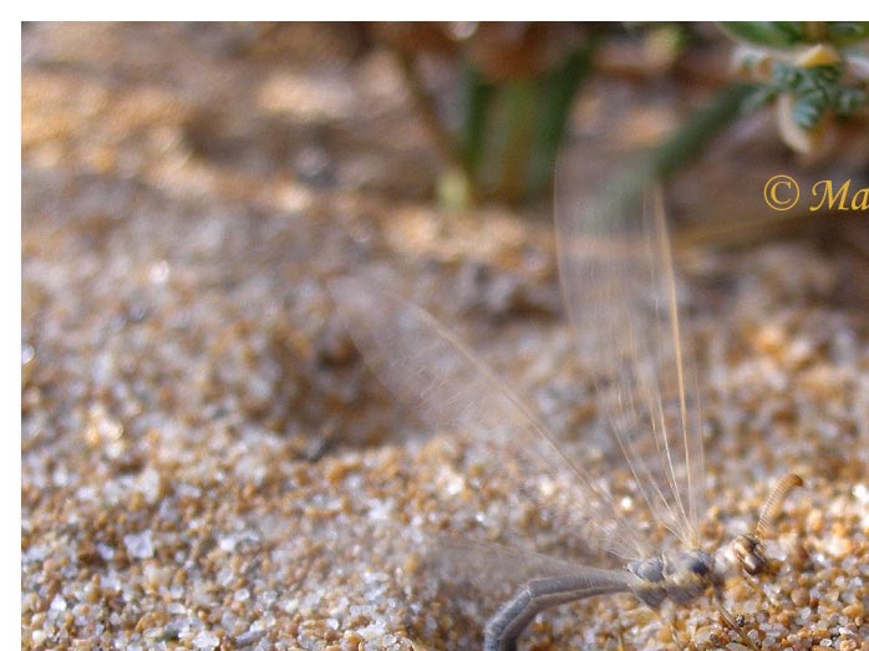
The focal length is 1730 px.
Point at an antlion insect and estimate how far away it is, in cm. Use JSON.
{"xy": [626, 400], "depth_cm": 12.9}
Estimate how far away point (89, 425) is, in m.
0.130
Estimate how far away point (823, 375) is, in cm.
13.6
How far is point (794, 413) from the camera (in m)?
0.133
